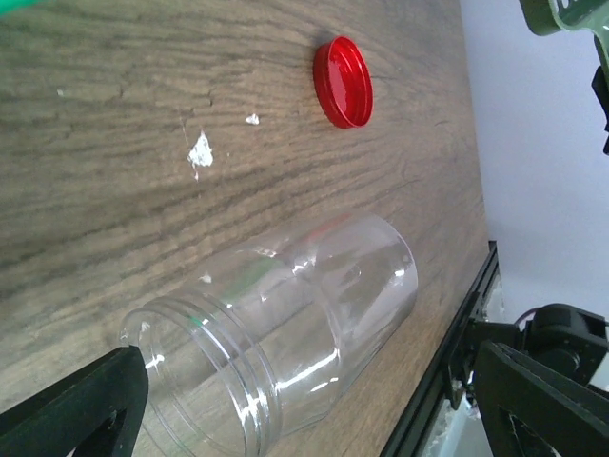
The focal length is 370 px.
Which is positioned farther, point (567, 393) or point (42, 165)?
point (42, 165)

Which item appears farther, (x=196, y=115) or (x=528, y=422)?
(x=196, y=115)

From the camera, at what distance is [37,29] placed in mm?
122

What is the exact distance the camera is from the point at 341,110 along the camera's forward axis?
255 mm

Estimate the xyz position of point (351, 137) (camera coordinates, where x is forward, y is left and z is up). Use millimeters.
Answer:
(290, -34, 73)

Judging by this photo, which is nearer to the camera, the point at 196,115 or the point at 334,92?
the point at 196,115

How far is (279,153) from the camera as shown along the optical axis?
0.22 meters

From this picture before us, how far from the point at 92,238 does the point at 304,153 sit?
14.0cm

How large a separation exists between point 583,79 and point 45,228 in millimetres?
760

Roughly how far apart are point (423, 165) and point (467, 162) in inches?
8.45

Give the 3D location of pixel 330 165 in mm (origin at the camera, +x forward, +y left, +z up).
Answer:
(263, -16, 47)

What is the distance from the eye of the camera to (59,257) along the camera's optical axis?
0.405 feet

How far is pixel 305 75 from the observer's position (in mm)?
245

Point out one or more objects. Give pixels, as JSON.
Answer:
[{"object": "clear jar", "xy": [285, 343]}]

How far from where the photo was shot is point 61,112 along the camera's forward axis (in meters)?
0.13

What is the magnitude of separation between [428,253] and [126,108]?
35.5cm

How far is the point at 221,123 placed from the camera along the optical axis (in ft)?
0.60

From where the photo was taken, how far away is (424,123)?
43.4cm
